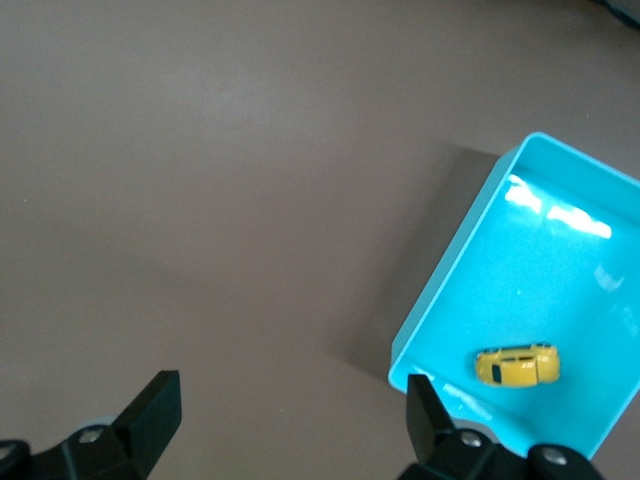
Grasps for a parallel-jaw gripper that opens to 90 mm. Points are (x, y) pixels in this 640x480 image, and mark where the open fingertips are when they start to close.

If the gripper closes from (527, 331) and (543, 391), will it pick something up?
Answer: No

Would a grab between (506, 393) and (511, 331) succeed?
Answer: Yes

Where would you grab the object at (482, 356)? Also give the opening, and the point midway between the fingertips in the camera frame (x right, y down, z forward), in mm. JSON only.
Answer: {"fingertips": [[513, 335], [514, 389]], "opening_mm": 74, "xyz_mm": [256, 162, 513]}

